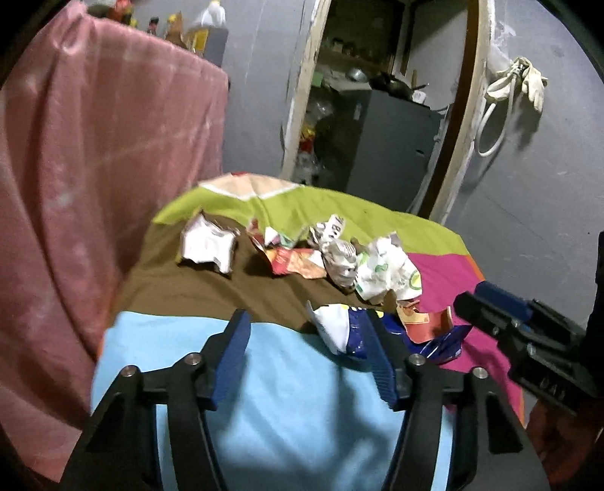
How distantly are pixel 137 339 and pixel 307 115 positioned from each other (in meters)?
1.801

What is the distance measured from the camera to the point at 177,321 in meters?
0.144

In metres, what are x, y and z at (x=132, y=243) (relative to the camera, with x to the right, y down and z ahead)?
(-0.224, -0.015, 0.244)

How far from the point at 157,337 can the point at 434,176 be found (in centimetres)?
116.2

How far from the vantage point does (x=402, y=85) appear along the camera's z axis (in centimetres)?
102.8

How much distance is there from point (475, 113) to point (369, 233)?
887 millimetres

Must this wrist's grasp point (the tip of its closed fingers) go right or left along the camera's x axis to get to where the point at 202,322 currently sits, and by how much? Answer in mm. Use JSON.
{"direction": "left", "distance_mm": 72}

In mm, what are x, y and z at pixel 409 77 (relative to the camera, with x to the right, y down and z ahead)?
(829, -1385, 1267)

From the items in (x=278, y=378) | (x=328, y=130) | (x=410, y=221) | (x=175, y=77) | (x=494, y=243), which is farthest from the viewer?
(x=328, y=130)

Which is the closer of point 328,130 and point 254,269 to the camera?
point 254,269

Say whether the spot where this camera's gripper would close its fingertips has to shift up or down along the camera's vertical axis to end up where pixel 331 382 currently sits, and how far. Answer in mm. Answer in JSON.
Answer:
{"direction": "down", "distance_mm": 49}

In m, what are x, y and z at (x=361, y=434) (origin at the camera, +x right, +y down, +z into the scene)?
(0.036, 0.111, 0.108)

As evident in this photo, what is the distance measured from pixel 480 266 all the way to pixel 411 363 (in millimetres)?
1023

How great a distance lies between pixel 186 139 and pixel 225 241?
248mm

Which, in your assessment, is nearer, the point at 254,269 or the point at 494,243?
the point at 254,269

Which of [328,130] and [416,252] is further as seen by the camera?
[328,130]

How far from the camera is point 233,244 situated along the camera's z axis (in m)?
0.214

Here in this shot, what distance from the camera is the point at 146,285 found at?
0.158 m

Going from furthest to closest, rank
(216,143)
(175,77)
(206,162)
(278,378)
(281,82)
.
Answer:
(281,82) → (216,143) → (206,162) → (175,77) → (278,378)

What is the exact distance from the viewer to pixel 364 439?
10.5 cm

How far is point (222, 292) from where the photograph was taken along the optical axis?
0.175 m

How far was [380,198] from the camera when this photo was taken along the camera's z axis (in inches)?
49.19

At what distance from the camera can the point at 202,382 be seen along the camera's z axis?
6.5 cm

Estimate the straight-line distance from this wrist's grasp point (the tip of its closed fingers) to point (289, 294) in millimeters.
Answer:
66

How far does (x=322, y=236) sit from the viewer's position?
240 millimetres

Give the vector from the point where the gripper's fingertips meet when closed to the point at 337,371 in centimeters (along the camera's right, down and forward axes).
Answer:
(2.3, 4.4, 1.2)

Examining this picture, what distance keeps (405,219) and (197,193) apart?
34.7 cm
